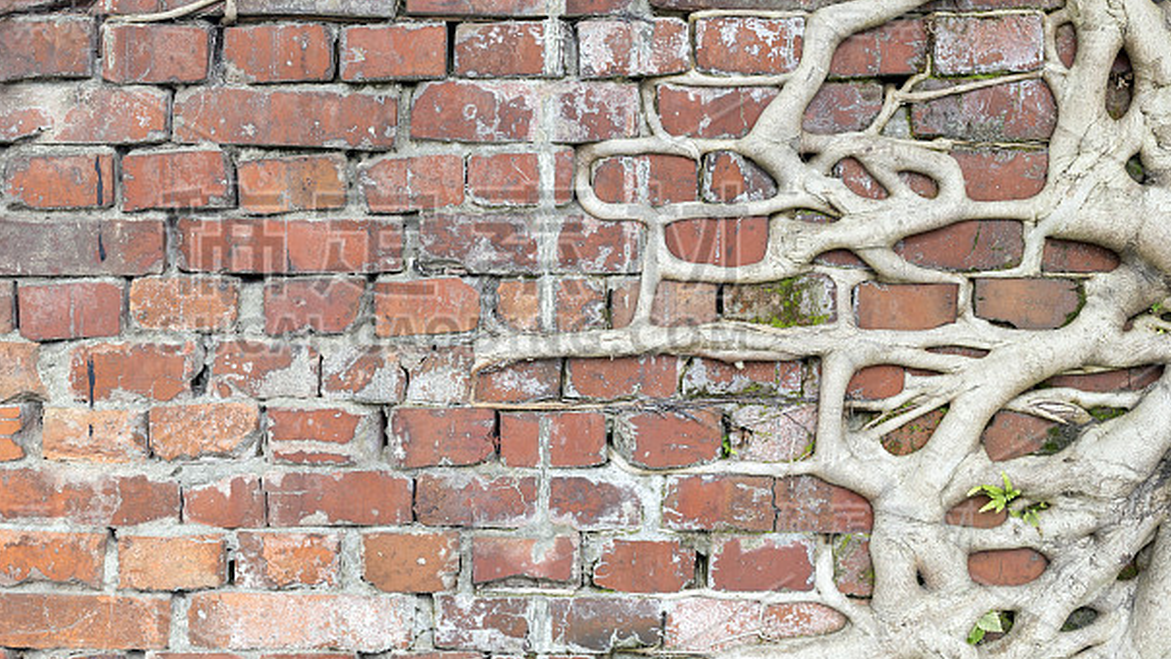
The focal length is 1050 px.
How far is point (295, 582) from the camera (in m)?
1.063
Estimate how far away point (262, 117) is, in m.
1.051
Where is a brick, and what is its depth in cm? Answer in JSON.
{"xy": [299, 621], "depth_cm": 106.3}
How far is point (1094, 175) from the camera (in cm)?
103.9
